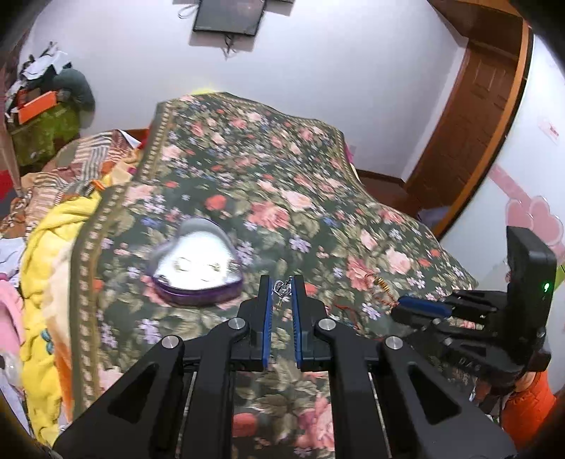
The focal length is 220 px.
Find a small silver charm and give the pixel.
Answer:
[281,288]

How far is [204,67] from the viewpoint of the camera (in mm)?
1027

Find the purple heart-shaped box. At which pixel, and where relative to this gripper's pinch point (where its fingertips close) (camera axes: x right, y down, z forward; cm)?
(198, 268), offset (-8.7, 0.7, 7.7)

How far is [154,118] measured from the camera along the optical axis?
0.499 m

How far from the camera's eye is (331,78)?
4.172 feet

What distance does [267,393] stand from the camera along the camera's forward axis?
15.1 cm

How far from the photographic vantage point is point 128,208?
243 millimetres

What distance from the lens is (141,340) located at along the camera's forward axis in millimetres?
146

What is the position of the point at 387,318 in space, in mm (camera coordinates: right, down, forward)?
(136, 119, 242)

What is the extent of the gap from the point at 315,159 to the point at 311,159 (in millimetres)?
18

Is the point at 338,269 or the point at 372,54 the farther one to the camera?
the point at 372,54

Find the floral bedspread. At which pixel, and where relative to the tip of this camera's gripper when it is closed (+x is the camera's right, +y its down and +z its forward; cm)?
(282, 197), offset (-0.1, -8.3, 21.4)

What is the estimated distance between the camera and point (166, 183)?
0.971 feet

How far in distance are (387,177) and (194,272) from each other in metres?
2.350

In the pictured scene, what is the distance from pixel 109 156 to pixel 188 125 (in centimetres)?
43.9

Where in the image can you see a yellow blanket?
(42, 282)

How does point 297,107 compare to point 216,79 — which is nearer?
point 216,79

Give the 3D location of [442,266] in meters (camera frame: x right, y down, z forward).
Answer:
(0.270, 0.065, 0.293)

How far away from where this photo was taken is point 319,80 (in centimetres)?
126.6

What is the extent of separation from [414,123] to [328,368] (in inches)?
90.51

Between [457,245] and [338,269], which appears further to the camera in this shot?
[457,245]
